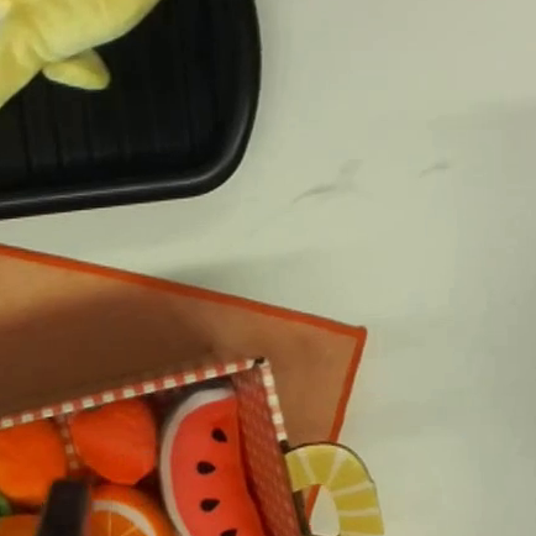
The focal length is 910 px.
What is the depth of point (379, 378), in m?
0.567
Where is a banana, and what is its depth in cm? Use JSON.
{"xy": [88, 4], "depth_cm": 44.0}
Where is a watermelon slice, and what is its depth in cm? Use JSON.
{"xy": [219, 494], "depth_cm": 50.3}
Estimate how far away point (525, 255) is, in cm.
54.3
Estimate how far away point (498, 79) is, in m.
0.510
